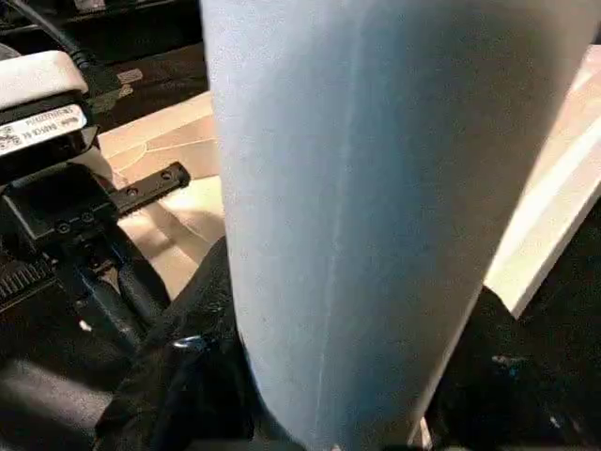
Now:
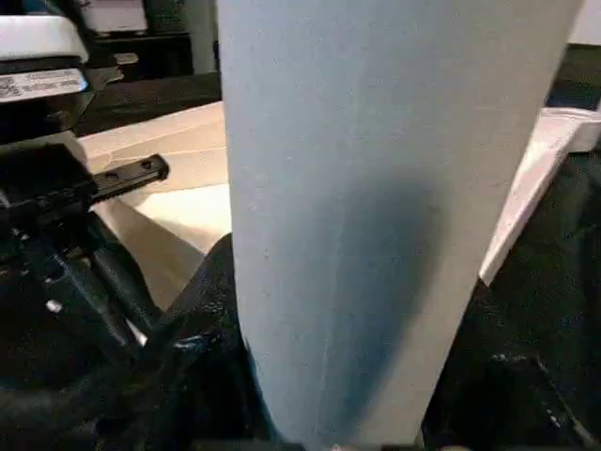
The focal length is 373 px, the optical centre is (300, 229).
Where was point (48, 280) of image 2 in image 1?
[78, 302]
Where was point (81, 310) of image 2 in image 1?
[109, 330]
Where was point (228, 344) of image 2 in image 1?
on the gripper
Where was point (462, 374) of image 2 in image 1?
on the gripper
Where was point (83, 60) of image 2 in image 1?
[83, 91]
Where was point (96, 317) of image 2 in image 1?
[122, 337]
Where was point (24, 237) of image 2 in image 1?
[54, 261]
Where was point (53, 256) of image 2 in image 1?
[81, 279]
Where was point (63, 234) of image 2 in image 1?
[89, 255]
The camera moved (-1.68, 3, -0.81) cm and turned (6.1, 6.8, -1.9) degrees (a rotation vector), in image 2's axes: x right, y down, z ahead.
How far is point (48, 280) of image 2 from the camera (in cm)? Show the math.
Match in image 1: (78, 302)
Lens distortion: small
Corrected for the turn = (78, 302) rotated by (-6.1, -6.8, 1.9) degrees = (2, 343)
Disparity in y = 343 - 280 = 63 px
Pixels from centre = 343 - 229 = 114 px
Depth = (focal length × move down - pixels from centre × move ahead) / disparity = (373 × 3 - 114 × (-0.81)) / 63 = (1119 - (-92.34)) / 63 = 1211.34 / 63 = 19.2 cm
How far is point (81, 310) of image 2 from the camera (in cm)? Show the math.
Match in image 1: (109, 330)
Lens distortion: small
Corrected for the turn = (109, 330) rotated by (-6.1, -6.8, 1.9) degrees = (36, 376)
Disparity in y = 376 - 310 = 66 px
Pixels from centre = 376 - 229 = 147 px
Depth = (focal length × move down - pixels from centre × move ahead) / disparity = (373 × 3 - 147 × (-0.81)) / 66 = (1119 - (-119.07)) / 66 = 1238.07 / 66 = 18.8 cm
